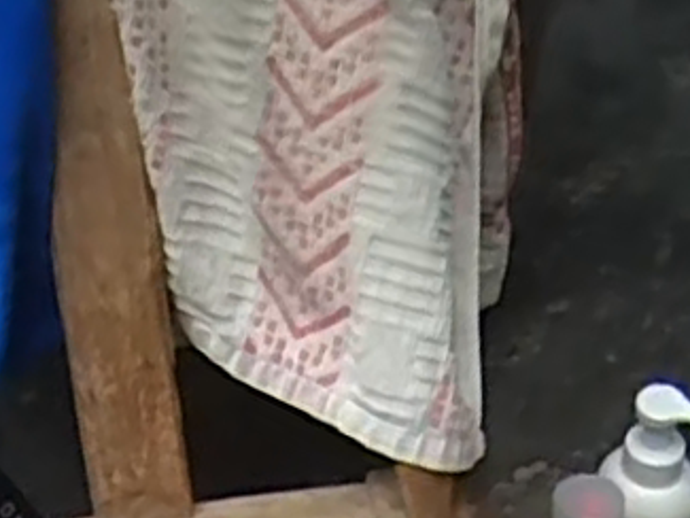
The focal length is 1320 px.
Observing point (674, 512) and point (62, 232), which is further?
point (674, 512)

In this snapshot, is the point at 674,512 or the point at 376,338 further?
the point at 674,512

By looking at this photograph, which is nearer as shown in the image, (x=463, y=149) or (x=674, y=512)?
(x=463, y=149)

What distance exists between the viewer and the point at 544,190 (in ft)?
3.156

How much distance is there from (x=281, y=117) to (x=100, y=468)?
0.803 ft

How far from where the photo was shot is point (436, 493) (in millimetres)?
767

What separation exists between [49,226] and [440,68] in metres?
0.242

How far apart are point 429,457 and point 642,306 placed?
1.089 ft

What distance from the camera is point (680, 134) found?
0.941 meters

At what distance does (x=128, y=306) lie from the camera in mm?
775

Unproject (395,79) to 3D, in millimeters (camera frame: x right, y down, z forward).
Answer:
(28, -97, 718)

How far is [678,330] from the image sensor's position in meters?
1.037

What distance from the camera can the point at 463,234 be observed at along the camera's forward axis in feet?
2.577

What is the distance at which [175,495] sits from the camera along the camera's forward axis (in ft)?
2.669

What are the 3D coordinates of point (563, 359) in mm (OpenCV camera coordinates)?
(175, 81, 1064)

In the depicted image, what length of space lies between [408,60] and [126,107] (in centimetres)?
15.9

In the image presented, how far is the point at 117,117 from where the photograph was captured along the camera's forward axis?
73.9cm

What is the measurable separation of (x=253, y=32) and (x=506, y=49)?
0.509 feet

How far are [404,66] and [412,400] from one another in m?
0.185

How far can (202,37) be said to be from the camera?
0.721 metres

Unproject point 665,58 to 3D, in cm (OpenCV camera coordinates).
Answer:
(21.8, -13.6, 90.2)
